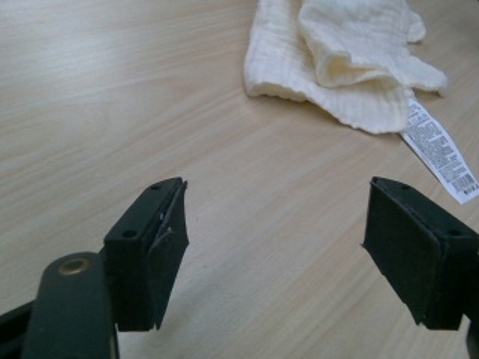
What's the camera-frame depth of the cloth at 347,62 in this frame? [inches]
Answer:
9.0 inches
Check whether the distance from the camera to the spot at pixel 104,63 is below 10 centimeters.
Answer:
nope
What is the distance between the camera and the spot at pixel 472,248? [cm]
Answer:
6.5 centimeters
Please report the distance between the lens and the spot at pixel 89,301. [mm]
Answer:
58 millimeters
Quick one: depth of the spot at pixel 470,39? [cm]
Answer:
38.4 centimeters
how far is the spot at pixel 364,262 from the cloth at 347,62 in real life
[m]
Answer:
0.141 meters
